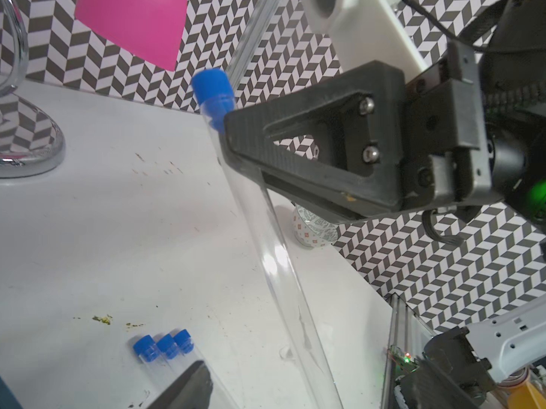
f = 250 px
Query: Find the distance between the spot at pixel column 210, row 251 and the camera. I need it in centimeters. Tell me briefly.
Result: About 38.0 cm from the camera.
Query: Which of the two, the spot at pixel column 91, row 172 or the spot at pixel column 424, row 195, is further from the camera? Answer in a sentence.
Result: The spot at pixel column 91, row 172 sits farther back.
Query: Length of the straight line joining the spot at pixel column 424, row 195 and the spot at pixel column 150, row 86? I need it in centimeters. Answer in a sentence.
Result: I get 62.5 cm.
Query: Given the spot at pixel column 150, row 86 and the spot at pixel column 176, row 298, return the one closer to the camera. Tell me briefly.
Result: Closer: the spot at pixel column 176, row 298
Query: Give me the depth of the spot at pixel column 40, row 261. I need it in centimeters. Tell me briefly.
Result: Maybe 25.6 cm.
Query: What's the spatial distance between the spot at pixel column 40, row 261 and the spot at pixel column 520, row 206? I need it in centimeters. Tell me briefly.
Result: 41.0 cm
Query: Give the depth of the spot at pixel column 520, row 206 relative to the camera. I need it in centimeters. Tell me briefly.
Result: Roughly 16.8 cm from the viewpoint.
